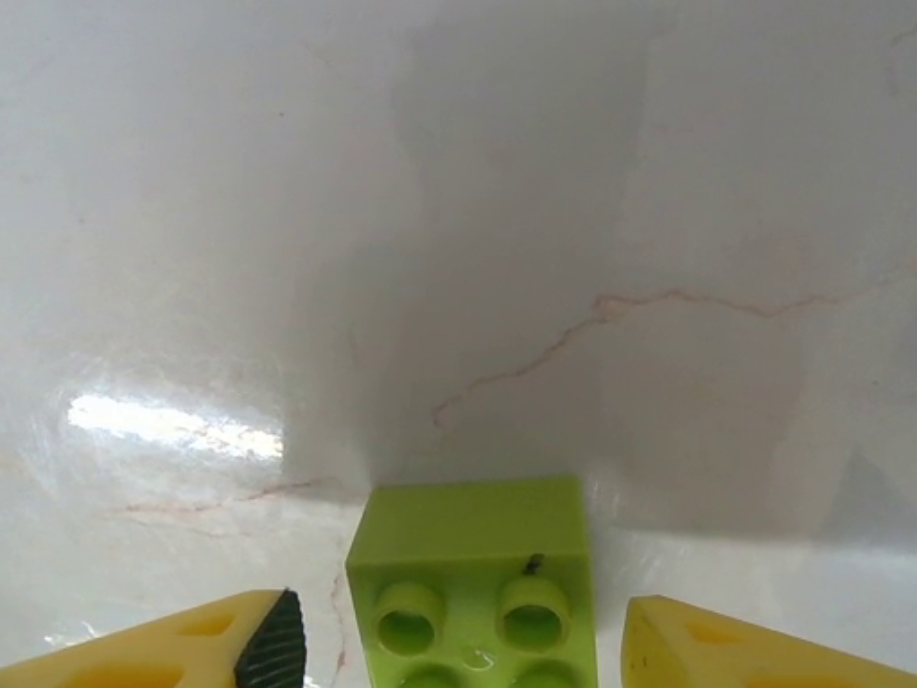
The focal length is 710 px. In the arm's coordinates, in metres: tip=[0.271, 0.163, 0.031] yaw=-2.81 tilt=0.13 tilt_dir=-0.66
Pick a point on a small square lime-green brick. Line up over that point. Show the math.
Small square lime-green brick: pixel (476, 608)
Going straight down, the gripper lands at: (460, 624)
Error right in the image ≈ 0.001 m
Error up in the image ≈ 0.004 m
Image right, in the arm's axes = (cos(yaw), sin(yaw)) = (cos(-2.81), sin(-2.81)) = (-0.946, -0.326)
Image up, in the arm's axes = (-sin(yaw), cos(yaw)) = (0.326, -0.946)
Move = error right · image right + error up · image up = 0.001 · (-0.946, -0.326) + 0.004 · (0.326, -0.946) = (0.000, -0.004) m
Goal = tip + move = (0.271, 0.163) + (0.000, -0.004) = (0.271, 0.159) m
Length of the move = √(0.000² + (-0.004)²) = 0.004 m
Lined up before the move (within 0.02 m)? 0.004 < 0.02, so yes
